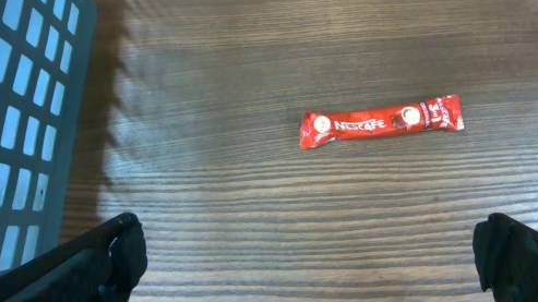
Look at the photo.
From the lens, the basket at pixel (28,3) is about 9 inches away.
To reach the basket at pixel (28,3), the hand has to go left.
